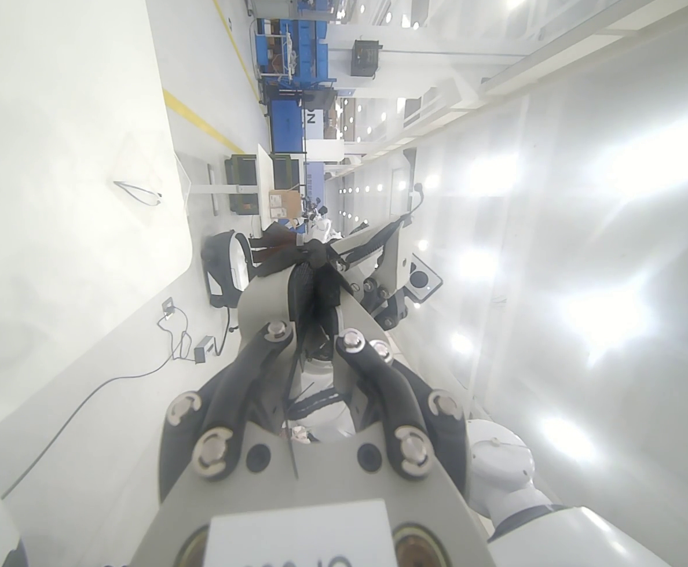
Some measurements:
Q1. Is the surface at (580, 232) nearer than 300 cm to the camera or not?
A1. Nope

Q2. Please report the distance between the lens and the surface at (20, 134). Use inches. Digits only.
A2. 7.0

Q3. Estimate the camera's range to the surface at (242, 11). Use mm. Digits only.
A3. 3680

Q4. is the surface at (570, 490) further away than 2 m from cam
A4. Yep

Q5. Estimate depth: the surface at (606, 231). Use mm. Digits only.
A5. 3503

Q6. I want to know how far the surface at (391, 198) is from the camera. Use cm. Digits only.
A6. 703.3

